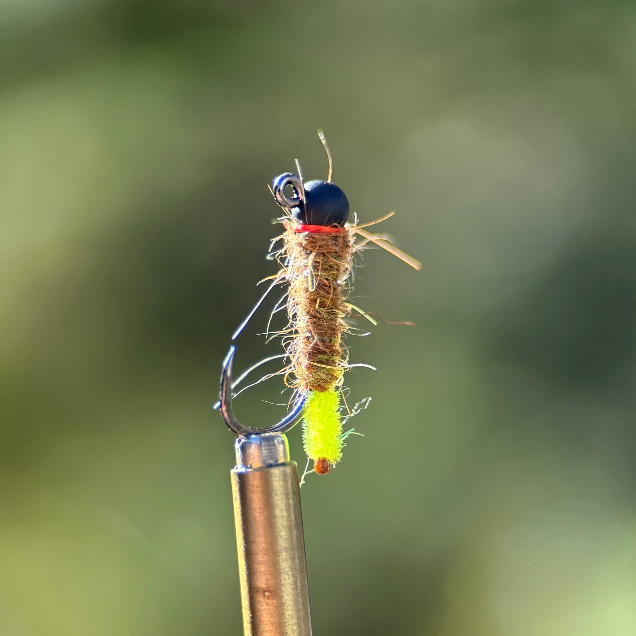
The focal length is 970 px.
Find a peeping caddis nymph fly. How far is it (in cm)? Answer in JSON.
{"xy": [314, 311], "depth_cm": 6.0}
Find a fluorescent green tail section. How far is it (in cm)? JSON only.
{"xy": [322, 426], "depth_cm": 6.0}
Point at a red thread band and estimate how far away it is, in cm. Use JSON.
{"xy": [317, 229], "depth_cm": 5.8}
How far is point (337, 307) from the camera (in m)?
0.061
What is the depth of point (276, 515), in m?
0.054
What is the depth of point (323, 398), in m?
0.060
